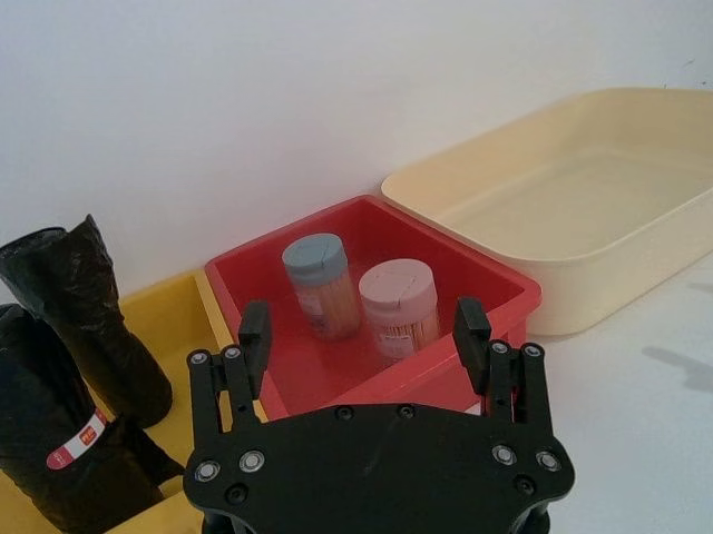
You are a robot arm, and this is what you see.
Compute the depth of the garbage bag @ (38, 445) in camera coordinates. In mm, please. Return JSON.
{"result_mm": 203}

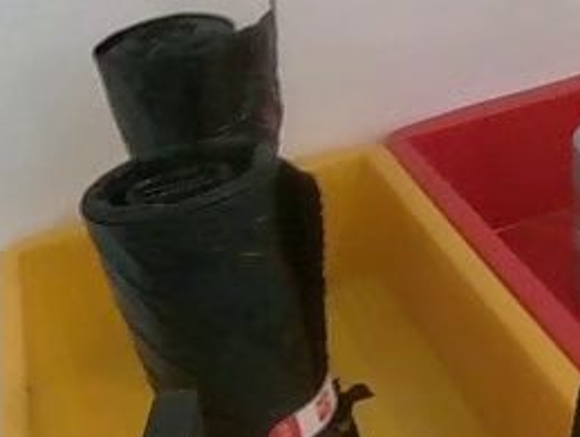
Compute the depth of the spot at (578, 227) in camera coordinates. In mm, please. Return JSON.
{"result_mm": 377}

